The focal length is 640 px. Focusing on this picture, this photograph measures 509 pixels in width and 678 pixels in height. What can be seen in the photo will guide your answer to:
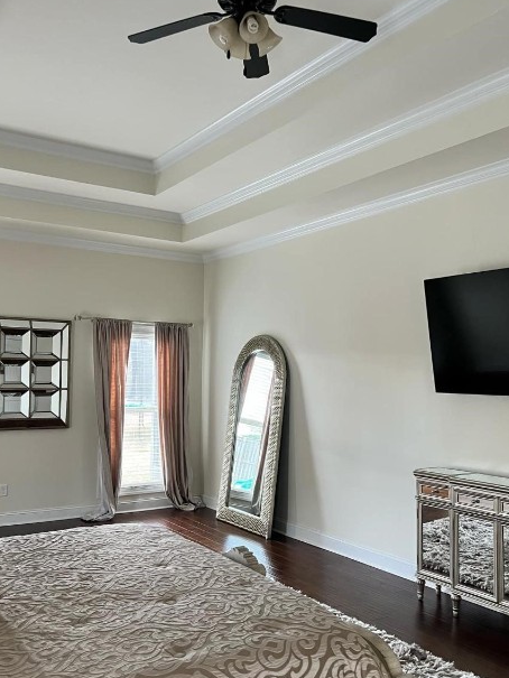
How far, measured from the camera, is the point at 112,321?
667 cm

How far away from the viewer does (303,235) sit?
19.6ft

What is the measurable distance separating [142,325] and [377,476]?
10.4 feet

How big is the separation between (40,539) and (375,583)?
2.51 metres

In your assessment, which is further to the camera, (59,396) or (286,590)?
(59,396)

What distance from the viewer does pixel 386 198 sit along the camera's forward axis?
16.4 ft

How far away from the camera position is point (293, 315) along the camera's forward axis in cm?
610

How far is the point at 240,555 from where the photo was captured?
123 inches

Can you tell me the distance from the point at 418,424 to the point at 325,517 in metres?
1.37

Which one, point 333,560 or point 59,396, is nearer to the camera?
point 333,560

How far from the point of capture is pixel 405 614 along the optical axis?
399 centimetres

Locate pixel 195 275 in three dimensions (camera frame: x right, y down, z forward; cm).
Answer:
(-68, -73, 740)

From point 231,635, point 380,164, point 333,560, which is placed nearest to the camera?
point 231,635

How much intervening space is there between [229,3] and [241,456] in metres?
4.52

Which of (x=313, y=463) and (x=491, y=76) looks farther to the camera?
(x=313, y=463)

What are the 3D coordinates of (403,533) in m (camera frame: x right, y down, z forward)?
(1.12, 1.47, 4.81)

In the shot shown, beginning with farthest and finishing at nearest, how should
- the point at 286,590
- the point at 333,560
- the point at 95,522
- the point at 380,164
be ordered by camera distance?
1. the point at 95,522
2. the point at 333,560
3. the point at 380,164
4. the point at 286,590

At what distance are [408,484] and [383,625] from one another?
4.13ft

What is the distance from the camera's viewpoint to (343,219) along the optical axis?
5500 millimetres

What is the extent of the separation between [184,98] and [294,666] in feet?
11.7

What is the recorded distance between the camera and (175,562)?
2.92m

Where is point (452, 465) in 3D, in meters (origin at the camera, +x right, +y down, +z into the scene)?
(1.38, 0.89, 4.48)

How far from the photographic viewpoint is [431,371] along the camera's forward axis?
184 inches
